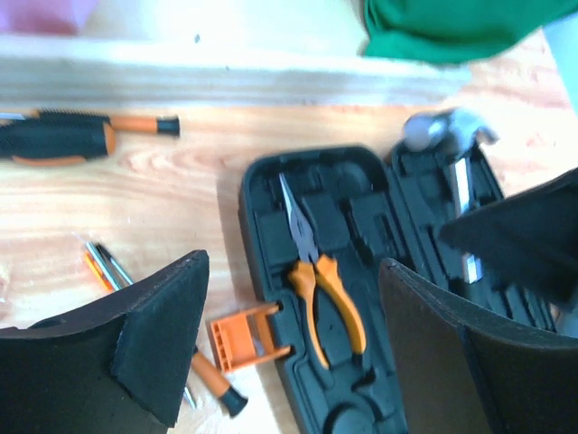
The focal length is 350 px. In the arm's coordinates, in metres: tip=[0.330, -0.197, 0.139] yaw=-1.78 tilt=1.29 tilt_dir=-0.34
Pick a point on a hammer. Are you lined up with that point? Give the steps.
Hammer: at (456, 130)
Where the gripper would land, going straight down: (221, 304)
Error right in the image ~ 0.094 m
Error up in the image ~ 0.088 m
Image right, in the arm's axes = (cos(yaw), sin(yaw)) = (cos(-1.78), sin(-1.78)) = (-0.208, -0.978)
Image up, in the arm's axes = (-sin(yaw), cos(yaw)) = (0.978, -0.208)
Move = error right * image right + error up * image up = 0.094 * (-0.208, -0.978) + 0.088 * (0.978, -0.208) = (0.067, -0.110) m
Goal = tip + move = (0.330, -0.197) + (0.067, -0.110) = (0.397, -0.307) m
Distance to move = sqrt(0.067**2 + (-0.110)**2) = 0.129 m
Lined up (within 0.02 m)? 0.129 >= 0.02, so no
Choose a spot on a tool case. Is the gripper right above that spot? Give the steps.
Tool case: at (372, 210)
Where the gripper would land, going straight down: (221, 304)
Error right in the image ~ 0.116 m
Error up in the image ~ 0.087 m
Image right, in the arm's axes = (cos(yaw), sin(yaw)) = (cos(-1.78), sin(-1.78)) = (-0.208, -0.978)
Image up, in the arm's axes = (-sin(yaw), cos(yaw)) = (0.978, -0.208)
Move = error right * image right + error up * image up = 0.116 * (-0.208, -0.978) + 0.087 * (0.978, -0.208) = (0.061, -0.132) m
Goal = tip + move = (0.330, -0.197) + (0.061, -0.132) = (0.391, -0.329) m
Distance to move = sqrt(0.061**2 + (-0.132)**2) = 0.145 m
Lined up (within 0.02 m)? 0.145 >= 0.02, so no
